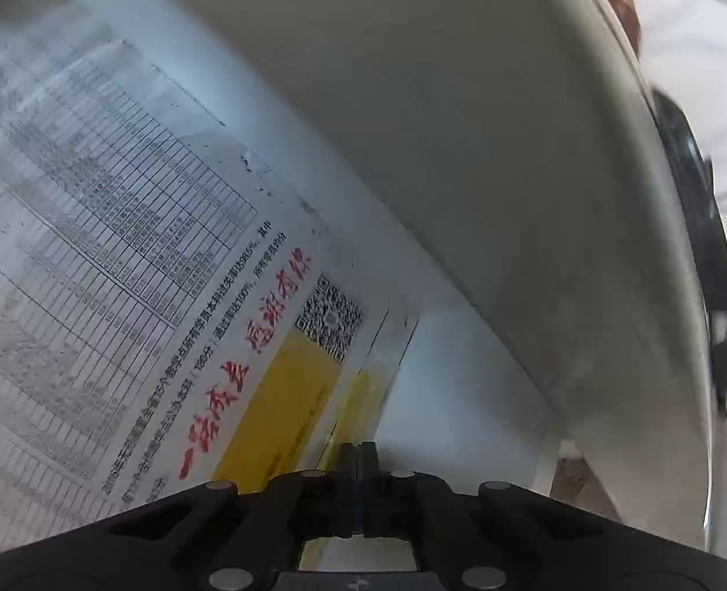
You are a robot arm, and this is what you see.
Q: How far does the camera sit from point (24, 327)?
A: 0.147 m
Q: camera to point (174, 231) distance pls
A: 0.206 m
Q: what is distance of point (494, 525) to the camera
A: 0.076 m
Q: From the camera's point of view, is point (518, 545) or point (192, 388) farther away?
A: point (192, 388)
Q: From the camera, how far is point (183, 324)?
A: 0.199 m
